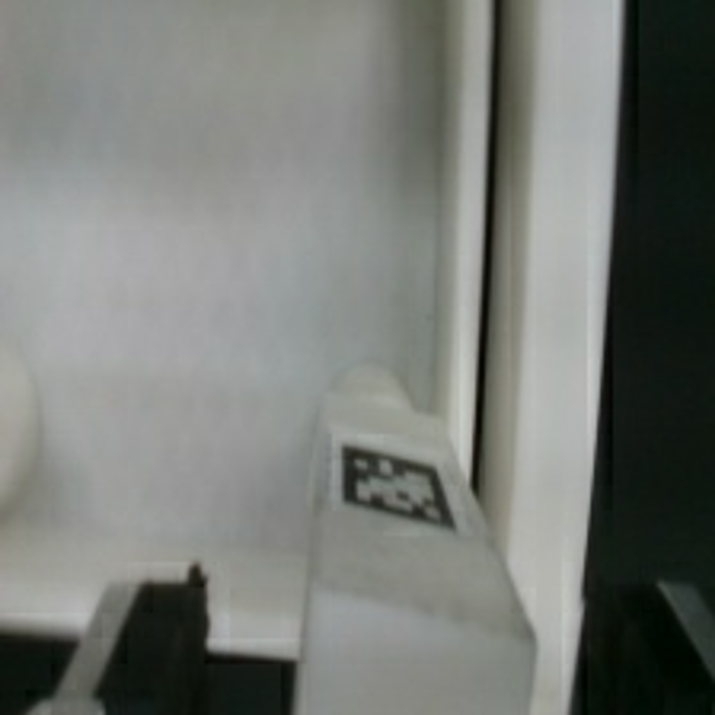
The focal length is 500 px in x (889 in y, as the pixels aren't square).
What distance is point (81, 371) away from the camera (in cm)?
15.0

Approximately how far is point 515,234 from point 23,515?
0.150 meters

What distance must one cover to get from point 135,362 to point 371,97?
8.2cm

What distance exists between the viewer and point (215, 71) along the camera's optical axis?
0.469 ft

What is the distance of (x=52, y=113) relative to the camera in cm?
14.2

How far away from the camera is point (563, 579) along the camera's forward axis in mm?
131

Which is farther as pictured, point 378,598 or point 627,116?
point 627,116

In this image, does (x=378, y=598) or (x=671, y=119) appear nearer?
(x=378, y=598)

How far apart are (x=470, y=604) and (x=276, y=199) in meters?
0.094

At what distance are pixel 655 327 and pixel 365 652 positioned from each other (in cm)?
12.4

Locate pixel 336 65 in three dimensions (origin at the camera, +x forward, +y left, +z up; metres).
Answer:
(0.144, 0.007, 0.046)

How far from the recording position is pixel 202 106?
144 millimetres

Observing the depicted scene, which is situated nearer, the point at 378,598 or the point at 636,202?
the point at 378,598

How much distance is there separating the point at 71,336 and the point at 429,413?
10.7 centimetres

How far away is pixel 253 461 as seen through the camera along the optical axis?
0.154 metres

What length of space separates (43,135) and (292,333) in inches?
3.00

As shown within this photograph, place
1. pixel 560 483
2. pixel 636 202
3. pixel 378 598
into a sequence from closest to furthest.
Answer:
pixel 378 598, pixel 560 483, pixel 636 202

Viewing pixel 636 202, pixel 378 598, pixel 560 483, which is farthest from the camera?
pixel 636 202

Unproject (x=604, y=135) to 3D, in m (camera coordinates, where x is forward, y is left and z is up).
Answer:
(0.121, -0.058, 0.029)

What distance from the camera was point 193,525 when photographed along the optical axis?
15.5cm

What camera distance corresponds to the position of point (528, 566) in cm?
13.1

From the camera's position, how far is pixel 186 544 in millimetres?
154

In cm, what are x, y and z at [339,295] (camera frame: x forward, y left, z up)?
(15.0, 0.7, 1.0)
